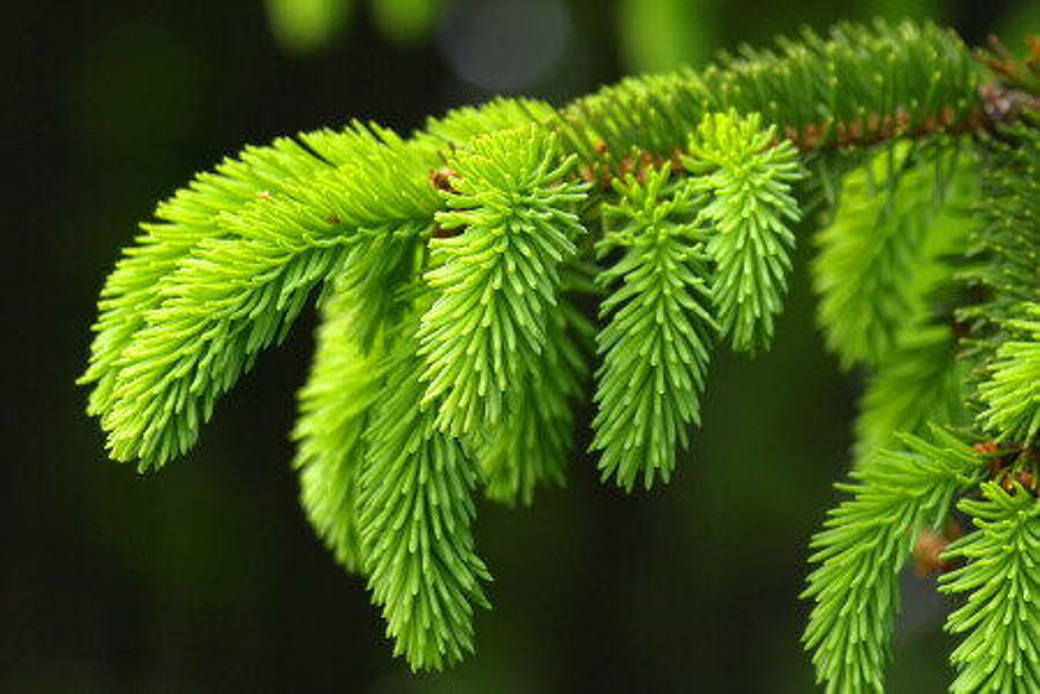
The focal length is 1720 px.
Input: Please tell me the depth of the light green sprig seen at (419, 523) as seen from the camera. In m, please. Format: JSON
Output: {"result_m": 0.295}
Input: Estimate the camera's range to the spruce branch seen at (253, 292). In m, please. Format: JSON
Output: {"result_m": 0.299}
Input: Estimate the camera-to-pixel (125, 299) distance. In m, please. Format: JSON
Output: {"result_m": 0.310}
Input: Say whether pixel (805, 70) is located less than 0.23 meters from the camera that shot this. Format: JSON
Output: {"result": false}
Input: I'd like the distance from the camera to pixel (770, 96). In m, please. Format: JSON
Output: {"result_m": 0.359}
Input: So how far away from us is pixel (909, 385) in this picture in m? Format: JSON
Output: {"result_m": 0.390}
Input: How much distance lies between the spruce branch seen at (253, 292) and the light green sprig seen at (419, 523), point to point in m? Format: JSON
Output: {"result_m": 0.049}
